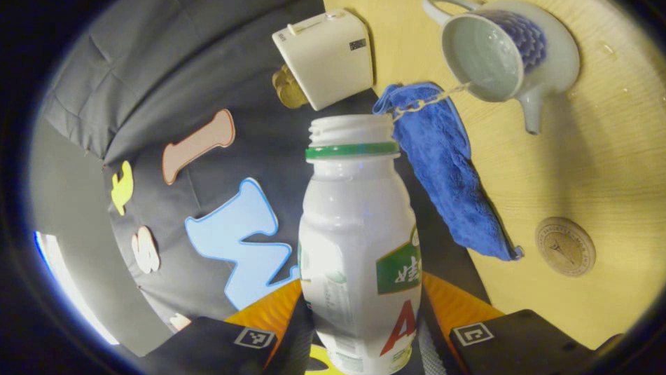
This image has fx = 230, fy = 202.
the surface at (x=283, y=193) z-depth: 17.6 inches
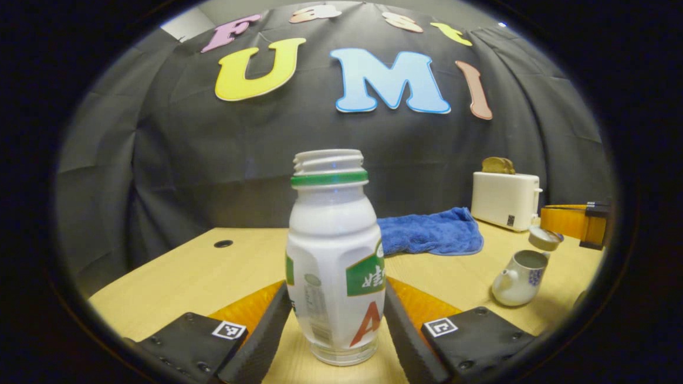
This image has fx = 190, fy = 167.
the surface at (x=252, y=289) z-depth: 7.9 inches
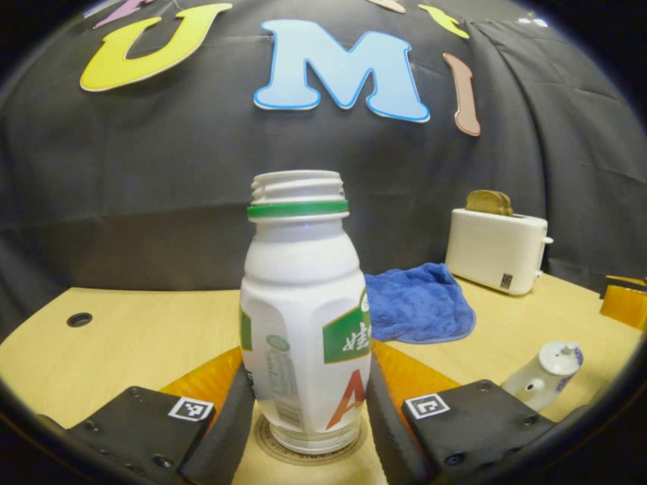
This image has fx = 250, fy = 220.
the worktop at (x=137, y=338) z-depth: 8.0 inches
